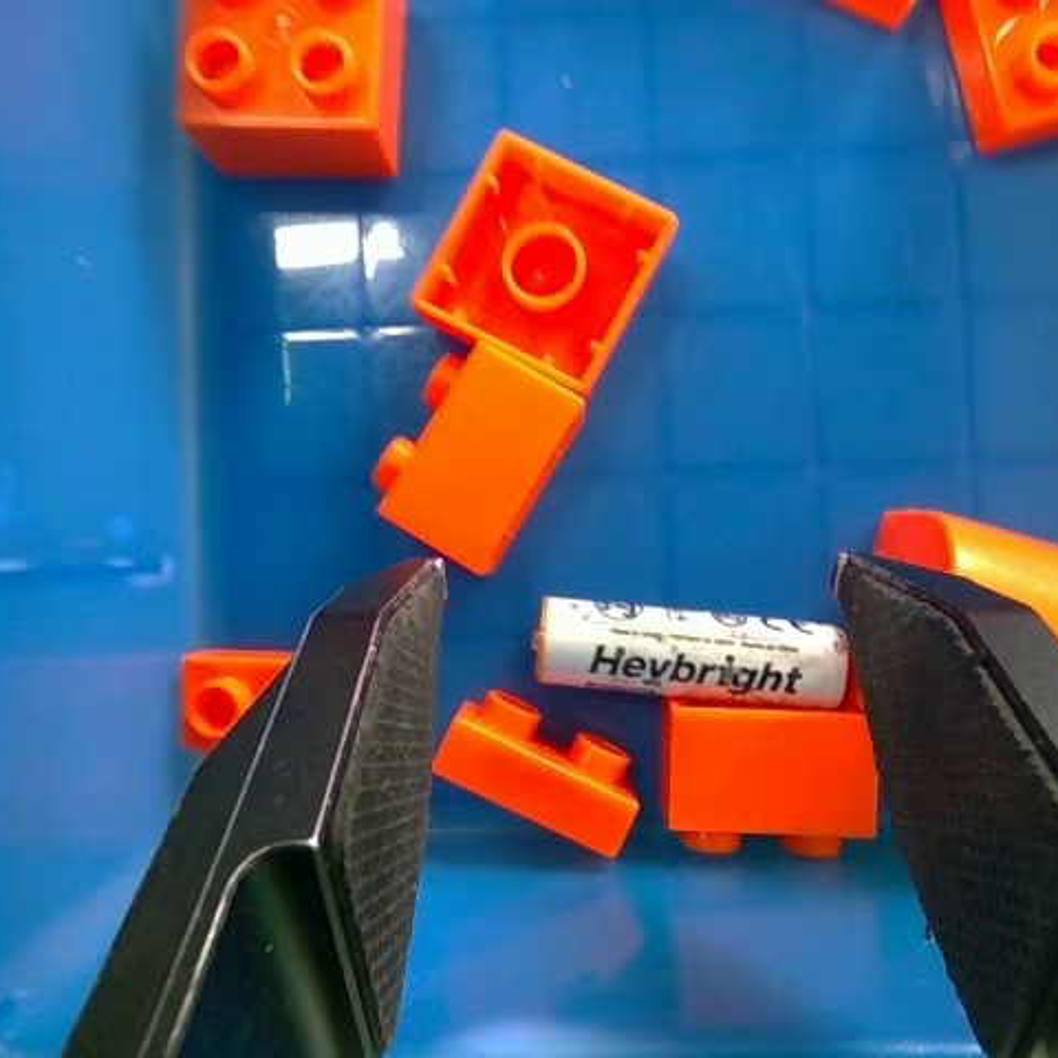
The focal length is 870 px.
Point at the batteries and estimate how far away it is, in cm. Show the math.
Location: (695, 653)
Edges: (687, 696), (695, 611)
Apparent size = √((695 - 687)² + (696 - 611)²) = 85 px
True size ≈ 1.3 cm
Depth = focal length · true size / apparent size = 870 · 1.3 / 85 = 13.3 cm
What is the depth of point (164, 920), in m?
0.057
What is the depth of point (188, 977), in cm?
5.4
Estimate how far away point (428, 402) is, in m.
0.144
